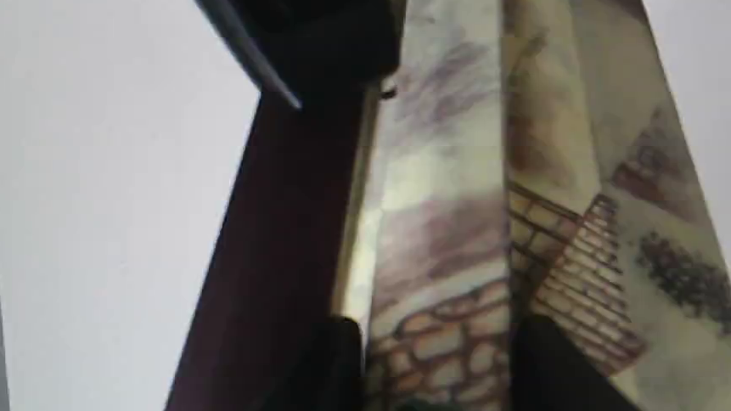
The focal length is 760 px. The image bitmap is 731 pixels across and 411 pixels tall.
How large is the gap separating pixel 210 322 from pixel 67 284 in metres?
0.39

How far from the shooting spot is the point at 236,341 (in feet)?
0.43

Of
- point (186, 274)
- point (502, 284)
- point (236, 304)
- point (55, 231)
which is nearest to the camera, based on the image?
point (502, 284)

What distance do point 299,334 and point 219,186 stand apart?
301 millimetres

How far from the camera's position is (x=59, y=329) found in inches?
18.98

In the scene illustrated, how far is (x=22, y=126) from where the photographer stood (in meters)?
0.54

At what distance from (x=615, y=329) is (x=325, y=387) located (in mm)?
57

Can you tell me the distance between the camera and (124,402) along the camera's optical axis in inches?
17.19

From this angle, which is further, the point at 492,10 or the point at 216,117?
the point at 216,117

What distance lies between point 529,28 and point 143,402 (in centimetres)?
35.2

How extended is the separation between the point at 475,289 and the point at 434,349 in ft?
0.03

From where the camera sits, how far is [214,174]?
0.43 metres

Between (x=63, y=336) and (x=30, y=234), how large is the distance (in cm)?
8.0

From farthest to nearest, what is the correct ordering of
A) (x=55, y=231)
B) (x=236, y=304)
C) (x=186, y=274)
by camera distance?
(x=55, y=231) → (x=186, y=274) → (x=236, y=304)

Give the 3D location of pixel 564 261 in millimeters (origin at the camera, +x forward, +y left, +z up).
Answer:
(130, -34, -10)

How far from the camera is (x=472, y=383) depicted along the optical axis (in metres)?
0.10

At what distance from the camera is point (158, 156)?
458 millimetres

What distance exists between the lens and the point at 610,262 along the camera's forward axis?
0.428 feet

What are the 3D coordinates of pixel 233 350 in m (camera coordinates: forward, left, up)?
(0.131, 0.022, -0.024)

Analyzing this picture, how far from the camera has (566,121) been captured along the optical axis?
5.44 inches

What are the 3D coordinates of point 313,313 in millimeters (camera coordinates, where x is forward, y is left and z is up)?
(134, 9, -19)

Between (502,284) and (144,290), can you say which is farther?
(144,290)
